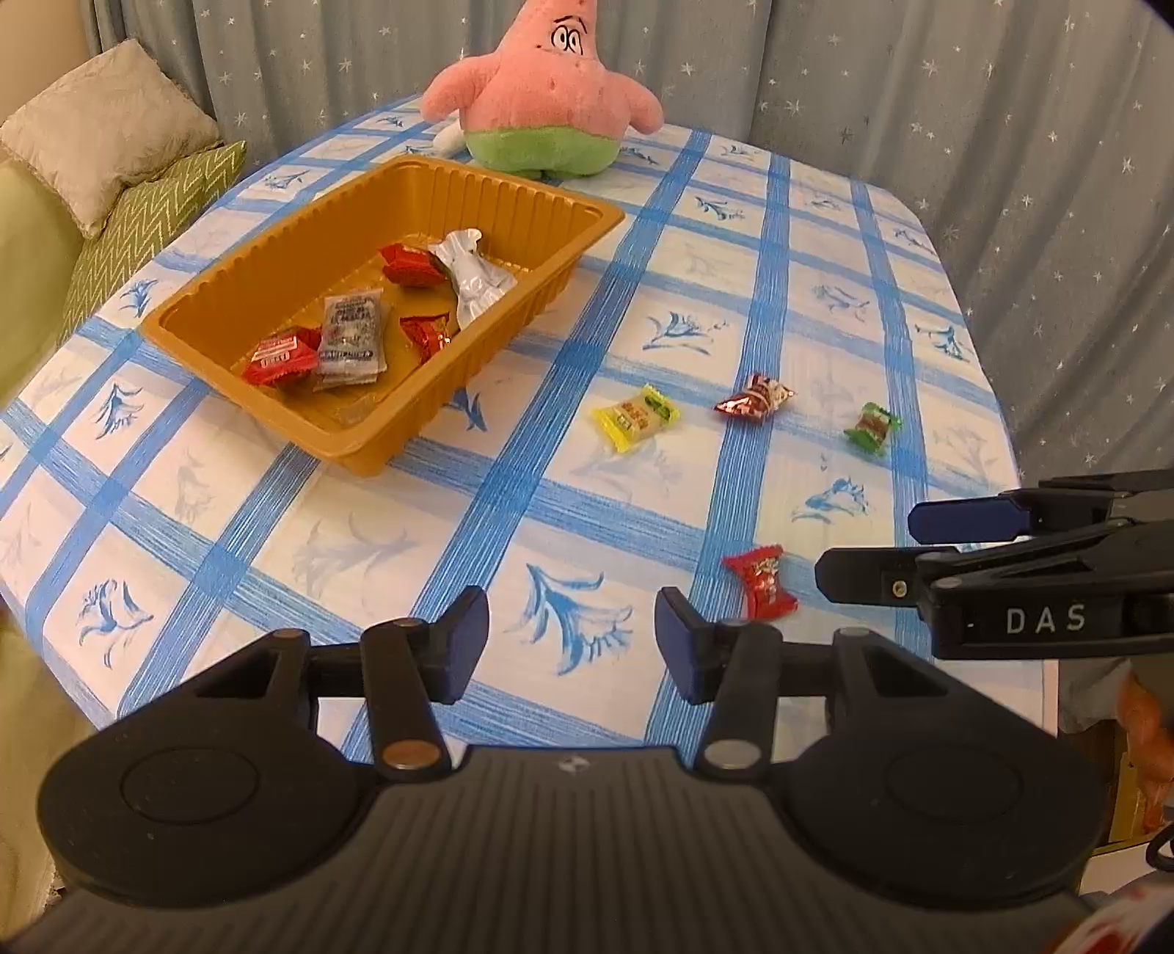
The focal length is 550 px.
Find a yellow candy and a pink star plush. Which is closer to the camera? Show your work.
Yellow candy: pixel (637, 417), depth ≈ 30.3 cm
Pink star plush: pixel (547, 96), depth ≈ 40.9 cm
Comparison: 30.3 < 40.9
Answer: yellow candy
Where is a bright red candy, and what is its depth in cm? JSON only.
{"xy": [761, 582], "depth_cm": 23.8}
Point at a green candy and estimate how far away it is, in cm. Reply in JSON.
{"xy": [872, 428], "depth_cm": 30.9}
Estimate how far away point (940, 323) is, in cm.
41.4
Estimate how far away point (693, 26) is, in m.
0.54
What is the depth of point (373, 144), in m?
0.57
